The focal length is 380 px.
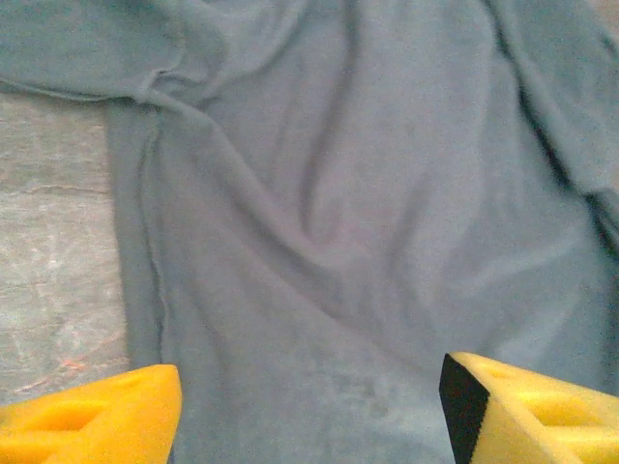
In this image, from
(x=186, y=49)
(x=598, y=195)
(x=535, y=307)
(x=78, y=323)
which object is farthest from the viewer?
(x=598, y=195)

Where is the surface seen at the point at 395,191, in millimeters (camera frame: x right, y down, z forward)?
(68, -31, 287)

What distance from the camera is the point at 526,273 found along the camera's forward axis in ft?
1.036

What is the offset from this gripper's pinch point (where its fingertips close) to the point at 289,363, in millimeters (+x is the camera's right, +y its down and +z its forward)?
(-11, 48, 146)

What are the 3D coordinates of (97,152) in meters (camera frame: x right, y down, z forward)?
(-0.124, -0.048, 0.225)

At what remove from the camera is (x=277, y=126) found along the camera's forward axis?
265 millimetres

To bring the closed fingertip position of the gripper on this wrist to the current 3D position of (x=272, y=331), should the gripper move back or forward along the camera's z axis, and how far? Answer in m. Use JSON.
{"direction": "forward", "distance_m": 0.147}

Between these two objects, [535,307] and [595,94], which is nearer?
[535,307]

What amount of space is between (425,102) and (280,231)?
16.7cm

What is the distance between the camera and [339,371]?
25.0 cm

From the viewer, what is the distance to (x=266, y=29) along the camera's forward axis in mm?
276

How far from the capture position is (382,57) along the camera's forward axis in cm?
30.6

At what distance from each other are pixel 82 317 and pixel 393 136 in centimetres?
24.3

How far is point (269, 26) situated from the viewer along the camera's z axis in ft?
0.908

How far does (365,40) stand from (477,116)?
11.7cm

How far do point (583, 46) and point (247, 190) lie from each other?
1.295ft

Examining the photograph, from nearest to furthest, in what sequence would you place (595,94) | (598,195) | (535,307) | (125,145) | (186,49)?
(125,145) → (186,49) → (535,307) → (598,195) → (595,94)

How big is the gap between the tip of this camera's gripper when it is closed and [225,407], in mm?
155

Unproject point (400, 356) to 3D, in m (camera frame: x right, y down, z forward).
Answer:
(0.067, 0.086, 0.266)

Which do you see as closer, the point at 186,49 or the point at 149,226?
the point at 149,226

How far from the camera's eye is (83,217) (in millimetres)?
217

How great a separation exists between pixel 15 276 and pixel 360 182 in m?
0.219

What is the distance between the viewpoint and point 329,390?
0.804 feet

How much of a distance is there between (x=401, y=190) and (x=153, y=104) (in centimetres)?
18.4

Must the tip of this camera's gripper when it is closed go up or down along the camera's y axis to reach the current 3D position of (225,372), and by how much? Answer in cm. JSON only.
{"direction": "down", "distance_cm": 4.9}

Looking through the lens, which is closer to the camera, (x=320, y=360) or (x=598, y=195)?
(x=320, y=360)

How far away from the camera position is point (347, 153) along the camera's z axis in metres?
0.280
